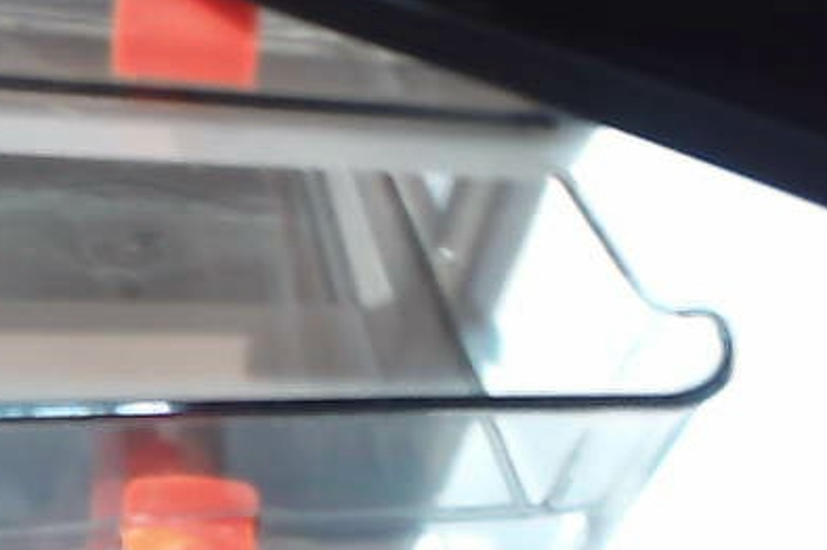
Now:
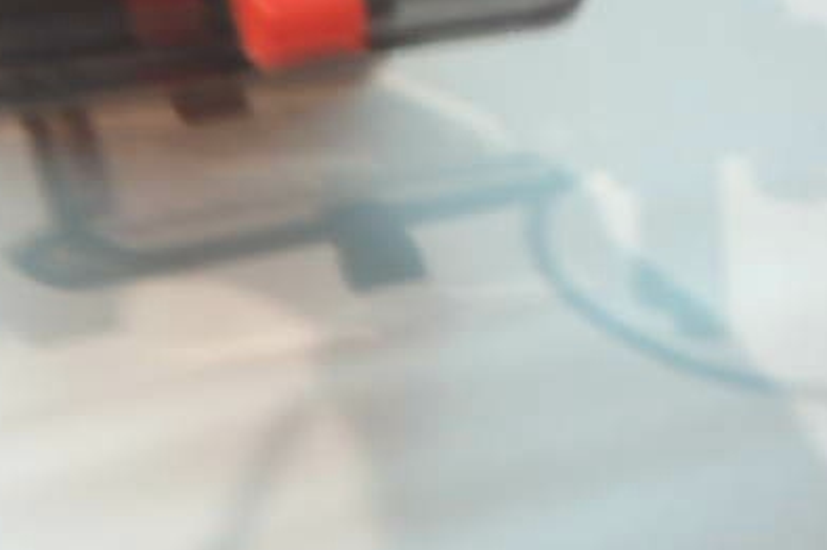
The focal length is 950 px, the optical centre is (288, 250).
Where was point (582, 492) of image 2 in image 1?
out of view
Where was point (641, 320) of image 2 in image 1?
out of view
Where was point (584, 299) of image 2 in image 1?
out of view
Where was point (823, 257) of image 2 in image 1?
out of view
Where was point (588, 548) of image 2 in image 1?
out of view
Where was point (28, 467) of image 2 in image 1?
out of view
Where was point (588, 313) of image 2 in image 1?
out of view
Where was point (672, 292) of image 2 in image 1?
out of view
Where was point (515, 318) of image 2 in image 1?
out of view
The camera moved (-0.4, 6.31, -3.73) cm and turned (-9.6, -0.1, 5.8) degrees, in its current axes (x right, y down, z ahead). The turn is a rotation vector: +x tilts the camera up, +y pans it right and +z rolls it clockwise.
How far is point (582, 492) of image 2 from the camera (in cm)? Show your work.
Match in image 1: out of view, so can't triangulate
Depth by eye ≈ 17.2 cm
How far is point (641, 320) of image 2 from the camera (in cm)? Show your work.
Match in image 1: out of view, so can't triangulate
Depth by eye ≈ 20.2 cm
